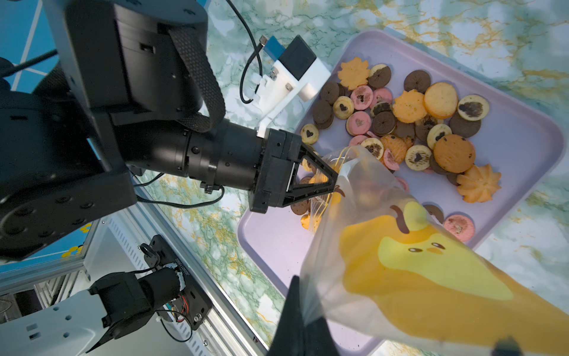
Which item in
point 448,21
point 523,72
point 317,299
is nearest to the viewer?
point 317,299

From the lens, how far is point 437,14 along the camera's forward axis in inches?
10.26

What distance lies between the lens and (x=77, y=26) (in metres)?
0.092

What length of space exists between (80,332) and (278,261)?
0.278 m

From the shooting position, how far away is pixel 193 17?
0.382 ft

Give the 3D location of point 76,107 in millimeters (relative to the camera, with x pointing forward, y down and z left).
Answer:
(128, -40, 142)

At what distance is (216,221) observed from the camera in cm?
39.7

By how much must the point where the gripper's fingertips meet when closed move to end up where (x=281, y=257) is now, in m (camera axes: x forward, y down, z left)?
(0.239, 0.079, 0.023)

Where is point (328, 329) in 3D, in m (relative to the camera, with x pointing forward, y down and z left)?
(0.065, 0.048, -0.011)

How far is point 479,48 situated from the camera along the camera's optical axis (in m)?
0.244

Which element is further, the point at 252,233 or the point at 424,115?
the point at 252,233

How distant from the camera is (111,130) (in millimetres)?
123

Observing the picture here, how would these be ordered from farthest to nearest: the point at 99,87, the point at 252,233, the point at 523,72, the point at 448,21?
the point at 252,233, the point at 448,21, the point at 523,72, the point at 99,87

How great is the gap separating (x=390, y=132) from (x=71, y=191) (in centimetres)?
30.3

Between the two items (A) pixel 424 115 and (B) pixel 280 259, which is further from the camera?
(B) pixel 280 259

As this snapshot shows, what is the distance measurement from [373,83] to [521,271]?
0.273 metres

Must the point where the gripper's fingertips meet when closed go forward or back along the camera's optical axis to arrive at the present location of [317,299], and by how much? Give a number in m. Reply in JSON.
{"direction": "back", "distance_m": 0.018}

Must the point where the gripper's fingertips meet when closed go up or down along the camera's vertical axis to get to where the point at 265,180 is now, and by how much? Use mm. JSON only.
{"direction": "up", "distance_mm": 46}

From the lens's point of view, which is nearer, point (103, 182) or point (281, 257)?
point (103, 182)

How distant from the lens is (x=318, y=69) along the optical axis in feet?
0.616

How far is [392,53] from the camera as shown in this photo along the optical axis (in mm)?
277

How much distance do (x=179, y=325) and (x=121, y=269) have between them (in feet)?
0.760

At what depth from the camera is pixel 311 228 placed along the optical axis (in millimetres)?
302

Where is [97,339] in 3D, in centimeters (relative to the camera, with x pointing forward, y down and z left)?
(28.5, 22.0, 28.4)

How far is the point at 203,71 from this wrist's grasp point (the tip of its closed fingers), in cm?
12.4

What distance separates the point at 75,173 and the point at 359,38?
1.105 ft

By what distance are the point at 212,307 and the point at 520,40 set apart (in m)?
0.608
